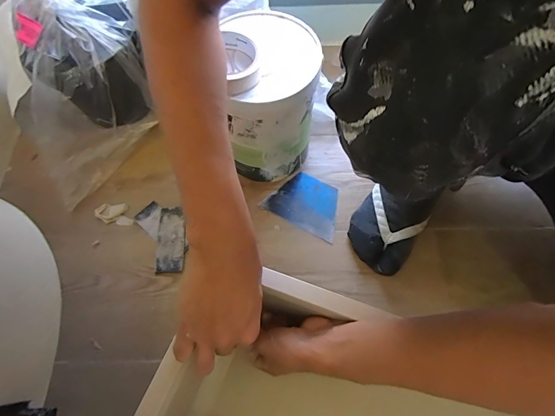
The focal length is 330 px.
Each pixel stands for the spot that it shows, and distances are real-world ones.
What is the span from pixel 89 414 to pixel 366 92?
52.0cm

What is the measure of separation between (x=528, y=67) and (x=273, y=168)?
1.480ft

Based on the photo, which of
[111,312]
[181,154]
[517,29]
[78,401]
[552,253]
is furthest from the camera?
[552,253]

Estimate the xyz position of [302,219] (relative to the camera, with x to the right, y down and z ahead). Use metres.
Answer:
(0.044, 0.021, 0.596)

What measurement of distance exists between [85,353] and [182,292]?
0.32 m

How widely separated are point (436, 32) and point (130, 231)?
1.824 feet

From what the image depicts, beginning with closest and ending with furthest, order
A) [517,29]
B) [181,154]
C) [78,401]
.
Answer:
[517,29] < [181,154] < [78,401]

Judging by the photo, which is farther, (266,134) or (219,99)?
(266,134)

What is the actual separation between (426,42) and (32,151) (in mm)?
738

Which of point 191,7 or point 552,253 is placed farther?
point 552,253

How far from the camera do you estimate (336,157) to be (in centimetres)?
65.5

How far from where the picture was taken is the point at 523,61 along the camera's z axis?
0.14 m

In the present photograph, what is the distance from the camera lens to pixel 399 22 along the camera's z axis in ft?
0.56

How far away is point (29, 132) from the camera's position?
21.81 inches

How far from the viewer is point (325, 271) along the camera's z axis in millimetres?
557

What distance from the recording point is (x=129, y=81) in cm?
59.0

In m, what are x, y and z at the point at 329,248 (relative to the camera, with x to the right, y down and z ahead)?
(0.089, 0.069, 0.570)

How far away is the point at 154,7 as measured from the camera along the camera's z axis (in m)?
0.30

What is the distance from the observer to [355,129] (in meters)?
0.21

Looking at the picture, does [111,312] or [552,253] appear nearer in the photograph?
[111,312]

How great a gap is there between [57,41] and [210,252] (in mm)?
435

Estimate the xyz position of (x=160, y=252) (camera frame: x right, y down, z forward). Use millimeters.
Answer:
(-198, 75, 566)

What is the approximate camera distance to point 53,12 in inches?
18.75
